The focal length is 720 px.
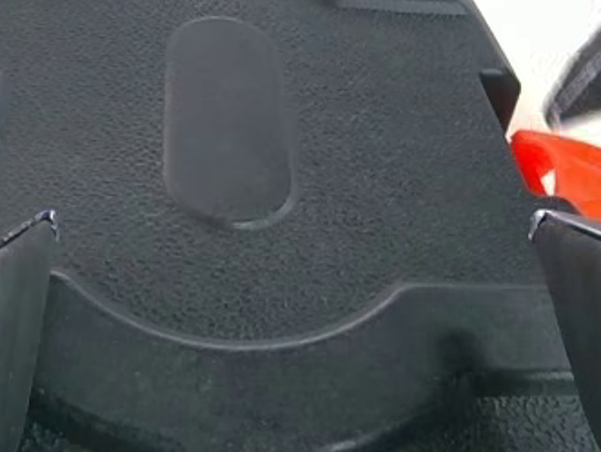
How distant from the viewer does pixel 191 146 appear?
127mm

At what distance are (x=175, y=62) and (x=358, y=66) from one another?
3.9cm

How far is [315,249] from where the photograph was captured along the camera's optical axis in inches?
4.59

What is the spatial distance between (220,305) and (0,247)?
3.5 centimetres

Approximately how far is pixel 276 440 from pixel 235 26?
0.093m

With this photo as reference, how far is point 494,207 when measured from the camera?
0.430 ft

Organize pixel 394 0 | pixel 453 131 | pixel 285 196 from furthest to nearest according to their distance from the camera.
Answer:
pixel 394 0 > pixel 453 131 > pixel 285 196

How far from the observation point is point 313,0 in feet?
0.542

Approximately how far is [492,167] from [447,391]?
0.051 metres

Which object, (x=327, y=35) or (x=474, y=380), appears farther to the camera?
(x=327, y=35)

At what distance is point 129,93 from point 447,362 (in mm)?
75

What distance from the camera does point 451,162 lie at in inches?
5.40

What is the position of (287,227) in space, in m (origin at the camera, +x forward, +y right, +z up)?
(0.119, -0.002, 0.000)

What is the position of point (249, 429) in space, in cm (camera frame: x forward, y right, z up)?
(9.4, -0.7, -2.6)

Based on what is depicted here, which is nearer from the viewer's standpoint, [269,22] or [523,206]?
[523,206]

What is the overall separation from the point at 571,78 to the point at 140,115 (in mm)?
115

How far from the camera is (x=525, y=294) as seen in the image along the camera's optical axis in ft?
0.382

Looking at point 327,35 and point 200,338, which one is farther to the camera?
point 327,35

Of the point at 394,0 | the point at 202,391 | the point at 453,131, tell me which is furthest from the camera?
the point at 394,0

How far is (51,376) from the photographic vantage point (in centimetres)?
9.3

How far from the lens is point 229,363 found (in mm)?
99

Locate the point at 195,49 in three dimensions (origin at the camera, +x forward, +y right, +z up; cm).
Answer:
(14.5, -2.2, 3.6)

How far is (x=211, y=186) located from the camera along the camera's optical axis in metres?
0.122
